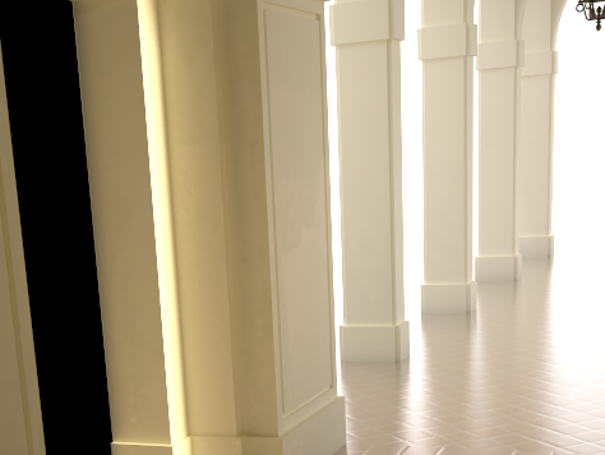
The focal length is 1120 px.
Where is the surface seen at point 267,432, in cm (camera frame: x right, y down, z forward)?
(-25, 151, 835)

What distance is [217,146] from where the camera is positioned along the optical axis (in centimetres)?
820

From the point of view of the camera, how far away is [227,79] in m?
8.24

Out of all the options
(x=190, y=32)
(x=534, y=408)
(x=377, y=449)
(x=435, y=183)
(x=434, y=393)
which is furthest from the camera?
(x=435, y=183)

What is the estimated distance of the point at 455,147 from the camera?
16908 mm

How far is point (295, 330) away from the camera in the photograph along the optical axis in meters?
8.70

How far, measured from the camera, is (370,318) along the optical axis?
1348 centimetres

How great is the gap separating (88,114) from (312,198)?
192 centimetres

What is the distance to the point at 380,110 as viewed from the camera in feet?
43.5

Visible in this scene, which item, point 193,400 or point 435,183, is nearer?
point 193,400

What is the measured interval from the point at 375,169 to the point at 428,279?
4.21 m

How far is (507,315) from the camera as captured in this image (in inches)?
652

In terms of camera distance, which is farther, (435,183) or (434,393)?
(435,183)

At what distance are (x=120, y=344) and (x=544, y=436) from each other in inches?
149

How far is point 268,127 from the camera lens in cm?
833

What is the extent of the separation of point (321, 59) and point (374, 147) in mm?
4035

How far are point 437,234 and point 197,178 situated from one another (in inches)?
363

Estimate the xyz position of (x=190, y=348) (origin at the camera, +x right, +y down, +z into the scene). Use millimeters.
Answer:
(-831, 883, 8405)

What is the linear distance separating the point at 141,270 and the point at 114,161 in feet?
2.55

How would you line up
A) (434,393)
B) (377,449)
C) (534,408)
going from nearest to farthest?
(377,449), (534,408), (434,393)

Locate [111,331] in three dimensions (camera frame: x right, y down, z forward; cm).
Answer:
(-141, 75, 829)

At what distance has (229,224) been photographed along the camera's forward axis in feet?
27.3

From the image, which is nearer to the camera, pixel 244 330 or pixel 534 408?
pixel 244 330
